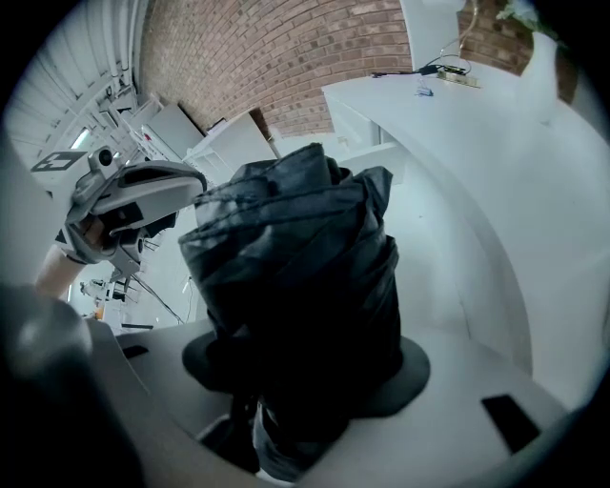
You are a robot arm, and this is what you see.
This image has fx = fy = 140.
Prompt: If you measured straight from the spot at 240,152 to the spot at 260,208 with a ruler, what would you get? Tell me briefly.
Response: roughly 138.5cm

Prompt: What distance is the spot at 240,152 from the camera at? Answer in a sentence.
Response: The camera is 108.7cm from the spot at 240,152.

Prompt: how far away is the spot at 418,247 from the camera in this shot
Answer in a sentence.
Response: It's roughly 17.6cm from the lens.

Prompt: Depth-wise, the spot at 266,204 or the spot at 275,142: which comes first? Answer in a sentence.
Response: The nearer one is the spot at 266,204.

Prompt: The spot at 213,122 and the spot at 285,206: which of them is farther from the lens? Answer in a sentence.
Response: The spot at 213,122 is the more distant one.

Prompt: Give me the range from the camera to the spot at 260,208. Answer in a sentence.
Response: The depth is 8.2cm.

